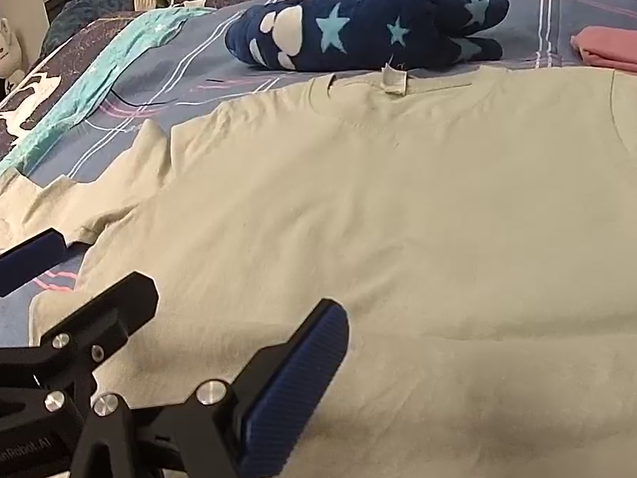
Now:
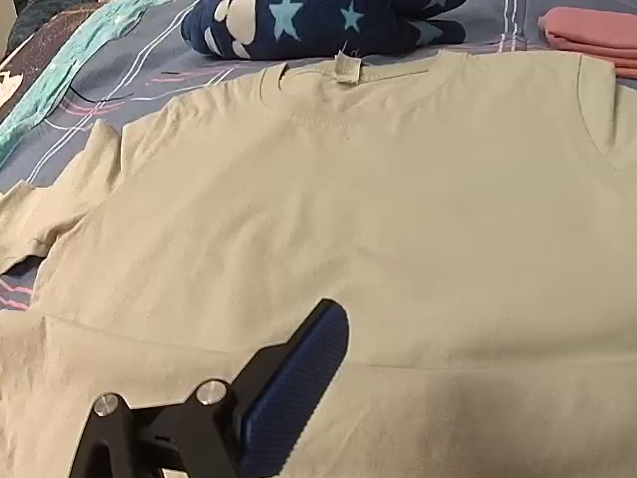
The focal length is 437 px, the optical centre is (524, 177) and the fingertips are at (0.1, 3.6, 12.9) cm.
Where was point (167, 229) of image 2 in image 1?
[221, 220]
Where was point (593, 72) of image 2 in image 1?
[625, 87]
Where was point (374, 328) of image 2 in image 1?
[423, 307]
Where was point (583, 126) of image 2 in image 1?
[616, 135]
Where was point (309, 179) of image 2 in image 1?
[360, 178]
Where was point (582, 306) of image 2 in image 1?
[615, 290]
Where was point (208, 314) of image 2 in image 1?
[264, 293]
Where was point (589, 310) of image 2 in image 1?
[622, 293]
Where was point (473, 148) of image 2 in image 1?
[515, 153]
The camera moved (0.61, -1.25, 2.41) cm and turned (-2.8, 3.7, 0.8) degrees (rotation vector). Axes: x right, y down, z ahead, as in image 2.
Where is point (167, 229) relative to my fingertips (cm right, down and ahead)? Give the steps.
Match in image 1: (221, 220)
Lens distortion: too large to triangulate
Estimated depth: about 20.8 cm
Right of the camera: about -22.9 cm
Down from the camera: about 3.3 cm
From the fingertips = (right, down, depth) - fingertips = (-22.9, 3.3, 20.8) - (0.1, 3.6, 12.9) = (-23.0, -0.3, 7.9) cm
Between the fingers? no
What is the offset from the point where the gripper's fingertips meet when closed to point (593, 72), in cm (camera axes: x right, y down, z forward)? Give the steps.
Match in image 1: (625, 87)
Lens distortion: small
With the camera's turn undone = (625, 87) rotated by (2.8, -3.7, -0.8) degrees = (595, 65)
Disparity in y = 65 - 72 = -7 px, too small to triangulate
Estimated depth: about 32.7 cm
Right of the camera: about 5.3 cm
Down from the camera: about -8.1 cm
From the fingertips = (right, down, depth) - fingertips = (5.3, -8.1, 32.7) - (0.1, 3.6, 12.9) = (5.2, -11.7, 19.8) cm
Between the fingers? no
